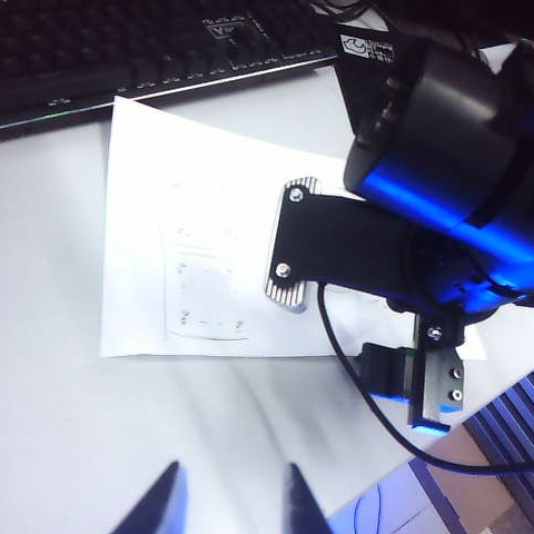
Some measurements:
What lateral offset do the fingertips have to make up to be aligned with the keyboard located at (x=86, y=57), in centimeters? Tell me briefly. -> Probably 13.9cm left.
What lateral offset do the fingertips have to make up to be aligned with the sheet located at (x=186, y=234), in centimeters? Tell me briefly. -> Probably 6.3cm left.
Tell me whether the jaws would still fall short of the sheet located at (x=186, y=234) once pushed 11cm along their axis. Write 1 for yes and 0 for no. -> 1
